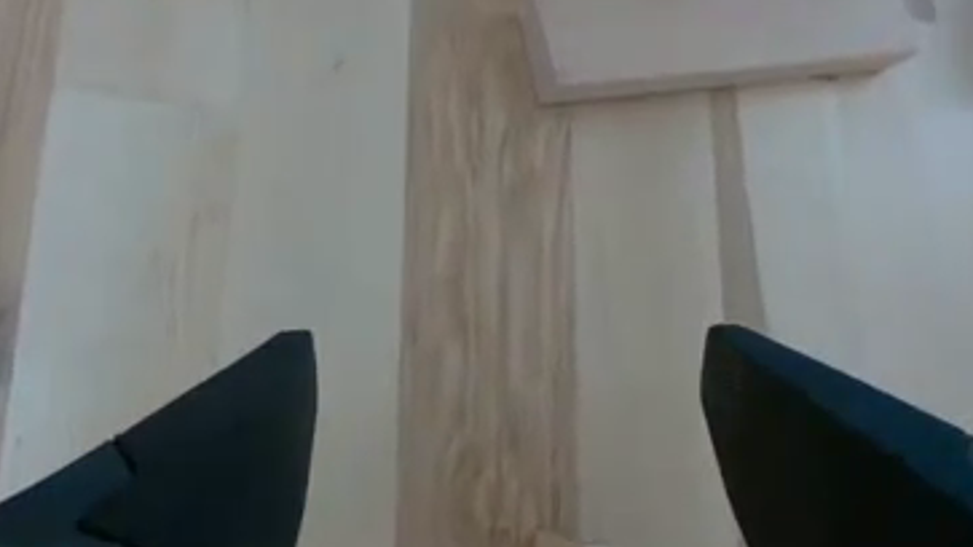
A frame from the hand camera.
Operator: Sideways bump of the wood bar with the gripper: trailing edge is left or right, camera view?
Robot: left
Operator: Which way, left or right, would I slide the gripper in a photo edit to move it toward the wood bar?
Robot: right
